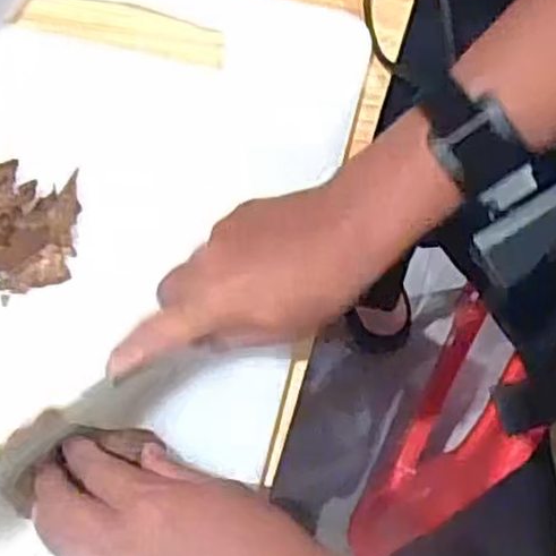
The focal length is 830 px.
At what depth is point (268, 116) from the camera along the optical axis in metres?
0.52

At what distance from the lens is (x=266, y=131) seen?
514 mm

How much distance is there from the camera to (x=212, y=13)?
0.55 m

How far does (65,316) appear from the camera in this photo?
19.70 inches

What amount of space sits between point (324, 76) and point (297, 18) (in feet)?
0.17

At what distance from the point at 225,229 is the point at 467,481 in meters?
0.30

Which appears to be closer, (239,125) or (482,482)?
(239,125)

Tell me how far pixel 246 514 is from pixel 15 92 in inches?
12.27

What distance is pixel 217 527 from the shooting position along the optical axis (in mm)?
384

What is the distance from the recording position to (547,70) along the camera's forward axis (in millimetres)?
338

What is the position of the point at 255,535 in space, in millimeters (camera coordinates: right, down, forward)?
(-10, 117, 380)

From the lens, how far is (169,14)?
0.56 m

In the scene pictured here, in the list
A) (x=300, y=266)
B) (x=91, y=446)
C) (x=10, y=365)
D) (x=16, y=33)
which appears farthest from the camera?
(x=16, y=33)

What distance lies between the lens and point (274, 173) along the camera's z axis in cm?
51.5

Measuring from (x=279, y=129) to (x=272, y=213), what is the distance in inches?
4.48

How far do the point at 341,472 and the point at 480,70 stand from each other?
77.9cm

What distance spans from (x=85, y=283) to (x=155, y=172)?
7.9 cm

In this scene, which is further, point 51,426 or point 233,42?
point 233,42

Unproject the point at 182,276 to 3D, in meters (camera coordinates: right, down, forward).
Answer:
(-0.049, -0.001, 0.435)

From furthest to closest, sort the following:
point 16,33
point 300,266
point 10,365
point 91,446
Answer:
point 16,33 → point 10,365 → point 91,446 → point 300,266

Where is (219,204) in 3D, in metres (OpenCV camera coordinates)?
(-0.035, -0.045, 0.512)

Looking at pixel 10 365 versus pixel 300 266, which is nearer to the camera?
pixel 300 266

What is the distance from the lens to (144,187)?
20.24 inches
